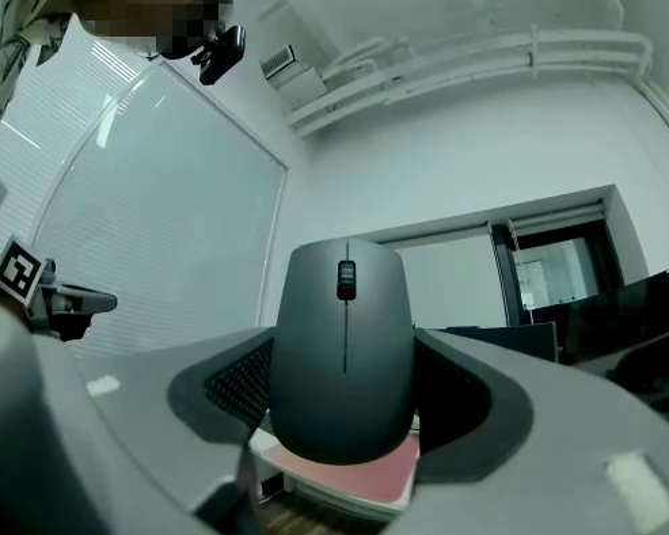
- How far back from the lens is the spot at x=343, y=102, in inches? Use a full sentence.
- The spot at x=343, y=102 is at a depth of 53.6 in.
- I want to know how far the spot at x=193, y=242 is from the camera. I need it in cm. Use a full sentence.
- From the viewpoint of this photo, the spot at x=193, y=242 is 93.3 cm away.
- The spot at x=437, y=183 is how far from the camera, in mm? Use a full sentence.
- The distance from the camera to the spot at x=437, y=183 is 1108 mm.
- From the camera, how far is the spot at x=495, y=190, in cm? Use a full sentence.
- The spot at x=495, y=190 is at a depth of 90.5 cm.
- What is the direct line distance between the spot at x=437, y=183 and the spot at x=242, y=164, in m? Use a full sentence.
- Between the spot at x=437, y=183 and the spot at x=242, y=164, the distance is 1.268 m.
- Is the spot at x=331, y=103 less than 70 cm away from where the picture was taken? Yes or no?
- no
